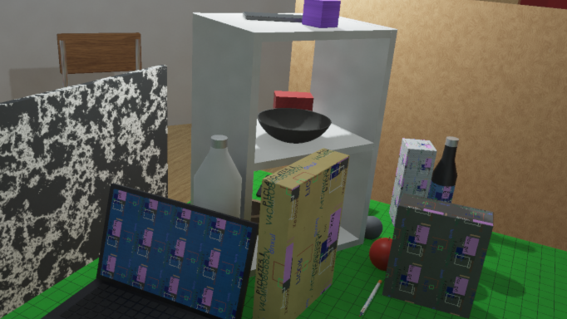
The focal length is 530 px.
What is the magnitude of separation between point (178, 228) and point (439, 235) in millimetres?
480

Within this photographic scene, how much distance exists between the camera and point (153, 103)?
5.429 feet

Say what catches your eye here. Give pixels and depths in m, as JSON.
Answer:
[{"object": "bowl", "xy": [293, 122], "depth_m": 1.192}, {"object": "ball", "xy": [373, 228], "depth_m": 1.244}, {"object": "bottle", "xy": [445, 173], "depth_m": 1.315}, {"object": "box", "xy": [298, 237], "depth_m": 0.888}]

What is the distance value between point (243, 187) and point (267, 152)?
92mm

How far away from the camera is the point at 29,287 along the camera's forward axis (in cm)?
135.5

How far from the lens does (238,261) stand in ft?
2.994

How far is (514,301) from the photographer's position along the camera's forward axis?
1.083 meters

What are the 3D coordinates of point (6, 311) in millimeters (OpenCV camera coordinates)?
(-696, 381, 1302)

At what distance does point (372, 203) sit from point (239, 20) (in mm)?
676

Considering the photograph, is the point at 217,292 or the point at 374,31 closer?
the point at 217,292

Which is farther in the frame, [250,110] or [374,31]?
[374,31]

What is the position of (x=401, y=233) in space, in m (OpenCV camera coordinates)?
(0.225, 0.140, 1.008)

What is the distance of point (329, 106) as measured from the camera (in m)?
1.262

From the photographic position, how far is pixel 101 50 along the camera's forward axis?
9.035 ft

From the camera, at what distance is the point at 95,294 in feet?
3.181

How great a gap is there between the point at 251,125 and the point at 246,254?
23.1 cm

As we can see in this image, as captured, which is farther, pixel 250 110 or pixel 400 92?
pixel 400 92

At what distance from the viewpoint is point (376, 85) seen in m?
1.124
